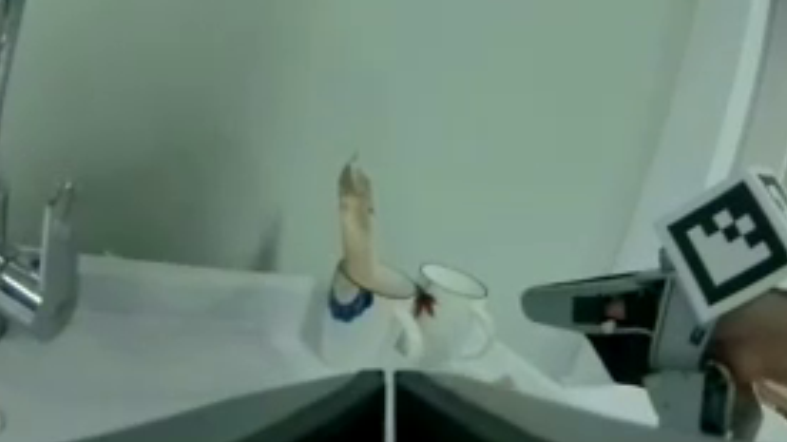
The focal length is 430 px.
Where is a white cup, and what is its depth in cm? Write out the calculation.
Pixel: (369, 323)
Edge pixels: (323, 316), (412, 316)
Apparent size = 412 - 323 = 89 px
Physical size: about 7.8 cm
Depth = focal length * physical size / apparent size = 430 * 7.8 / 89 = 37.7 cm
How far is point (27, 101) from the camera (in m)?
0.347
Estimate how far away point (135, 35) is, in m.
0.395
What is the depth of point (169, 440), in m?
0.064
